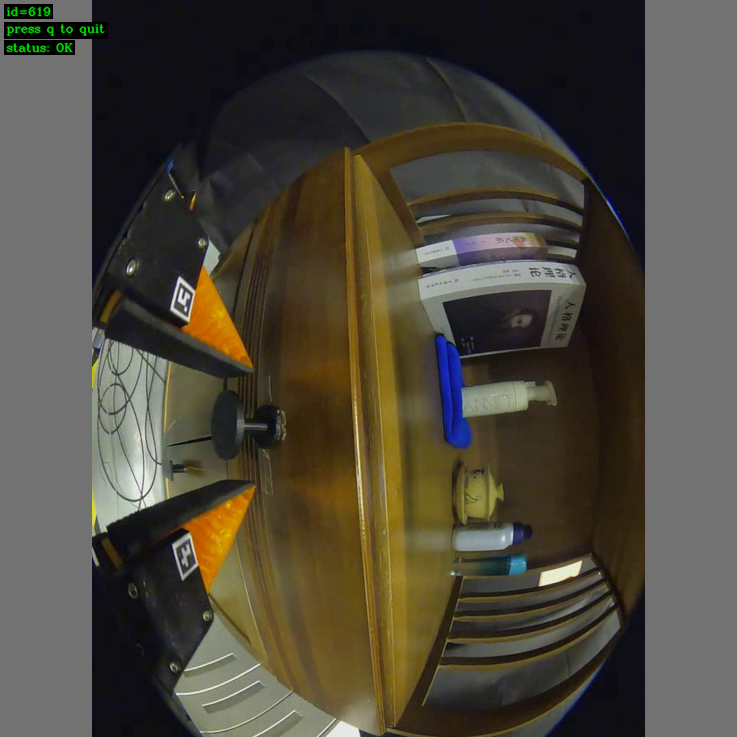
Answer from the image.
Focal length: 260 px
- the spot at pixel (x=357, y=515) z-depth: 10.8 centimetres
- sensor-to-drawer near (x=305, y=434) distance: 13.0 centimetres
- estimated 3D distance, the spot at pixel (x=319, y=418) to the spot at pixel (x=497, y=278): 26.7 centimetres
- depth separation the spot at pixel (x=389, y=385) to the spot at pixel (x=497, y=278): 10.5 centimetres
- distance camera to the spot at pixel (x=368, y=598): 9.4 centimetres
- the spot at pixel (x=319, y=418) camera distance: 12.8 centimetres
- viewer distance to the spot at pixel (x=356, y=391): 12.6 centimetres
